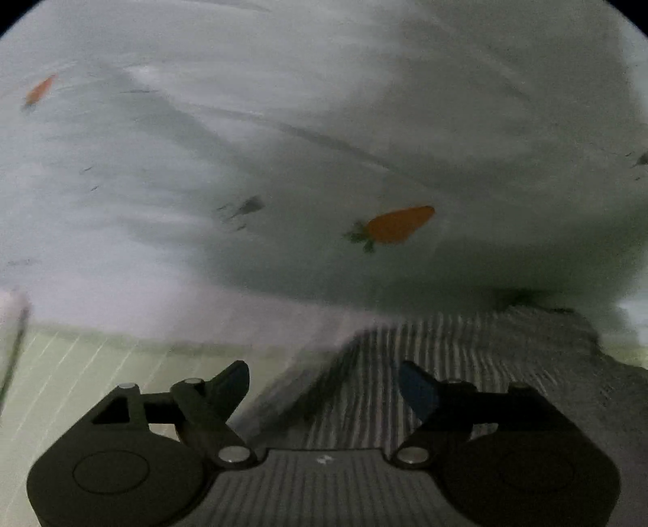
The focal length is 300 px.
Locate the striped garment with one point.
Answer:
(506, 365)

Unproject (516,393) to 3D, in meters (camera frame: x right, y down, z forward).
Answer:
(0.065, 0.034, 0.086)

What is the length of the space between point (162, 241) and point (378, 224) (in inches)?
7.92

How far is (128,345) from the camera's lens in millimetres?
250

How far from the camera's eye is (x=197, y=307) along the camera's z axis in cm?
27.9

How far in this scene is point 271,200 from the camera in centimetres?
23.2

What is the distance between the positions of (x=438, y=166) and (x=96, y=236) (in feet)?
1.114

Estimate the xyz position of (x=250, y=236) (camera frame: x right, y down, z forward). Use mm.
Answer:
(-69, -49, 251)

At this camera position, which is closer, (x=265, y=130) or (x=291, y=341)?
(x=265, y=130)

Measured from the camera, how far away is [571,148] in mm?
155

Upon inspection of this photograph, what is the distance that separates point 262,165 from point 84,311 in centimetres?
26.3

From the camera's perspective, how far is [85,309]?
263 mm

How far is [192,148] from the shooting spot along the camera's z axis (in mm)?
211

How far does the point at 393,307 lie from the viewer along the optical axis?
0.272 metres

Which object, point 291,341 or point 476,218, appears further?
point 291,341

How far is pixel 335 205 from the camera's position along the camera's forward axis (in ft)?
0.750

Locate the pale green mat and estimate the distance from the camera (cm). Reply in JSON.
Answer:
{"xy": [81, 373], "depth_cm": 21.8}

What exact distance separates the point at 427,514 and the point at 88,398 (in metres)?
0.293
